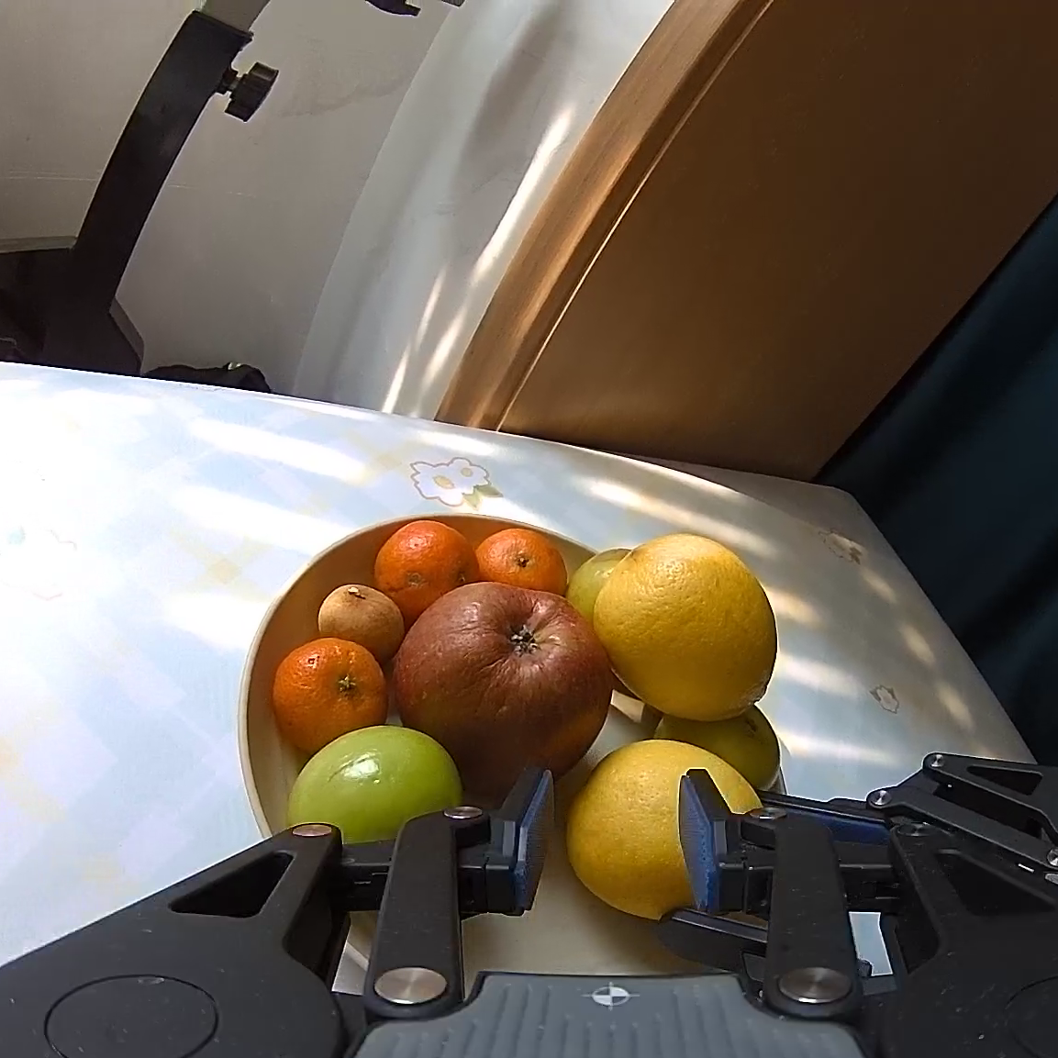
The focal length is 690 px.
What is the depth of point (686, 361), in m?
0.42
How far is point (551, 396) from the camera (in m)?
0.41
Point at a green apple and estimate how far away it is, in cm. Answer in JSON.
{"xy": [377, 776], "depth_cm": 15.9}
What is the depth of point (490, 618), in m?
0.19
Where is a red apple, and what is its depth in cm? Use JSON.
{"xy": [505, 673], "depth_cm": 18.6}
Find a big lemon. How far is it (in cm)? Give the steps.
Pixel: (683, 618)
Endpoints: (646, 543), (732, 716)
Size in pixels = sqrt((732 - 646)^2 + (716 - 543)^2) = 193 px
True size: about 6.3 cm
Depth = focal length * true size / size in pixels = 690 * 6.3 / 193 = 22.5 cm
